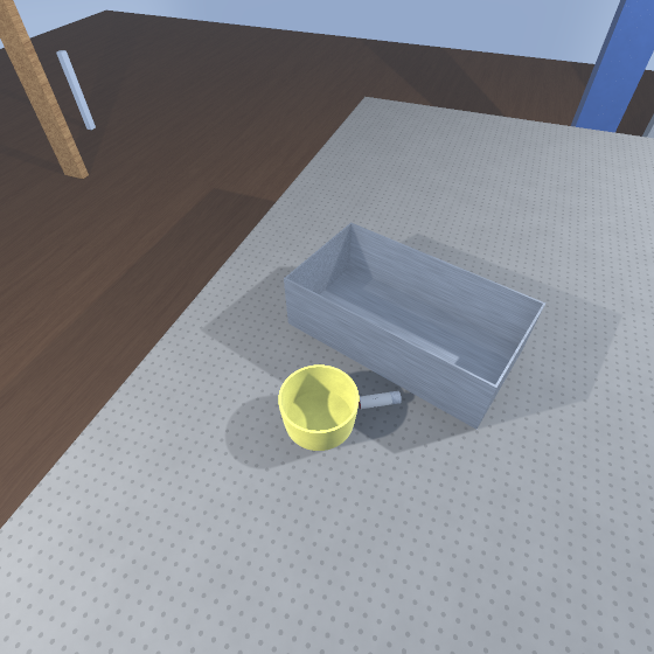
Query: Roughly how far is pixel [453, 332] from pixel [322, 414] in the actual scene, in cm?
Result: about 31.1 cm
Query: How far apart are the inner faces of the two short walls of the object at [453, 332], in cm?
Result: about 39.2 cm
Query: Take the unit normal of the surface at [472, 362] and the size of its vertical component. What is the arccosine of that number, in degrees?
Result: about 0°
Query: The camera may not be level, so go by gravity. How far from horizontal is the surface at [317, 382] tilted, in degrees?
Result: about 85°
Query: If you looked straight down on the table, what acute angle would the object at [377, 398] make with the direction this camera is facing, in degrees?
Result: about 81°
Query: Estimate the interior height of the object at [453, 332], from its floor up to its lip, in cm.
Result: about 11.5 cm
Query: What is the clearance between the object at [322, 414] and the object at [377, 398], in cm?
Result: about 1.1 cm
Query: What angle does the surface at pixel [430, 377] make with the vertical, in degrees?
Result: about 0°
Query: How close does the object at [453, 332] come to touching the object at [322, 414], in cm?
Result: about 7.3 cm
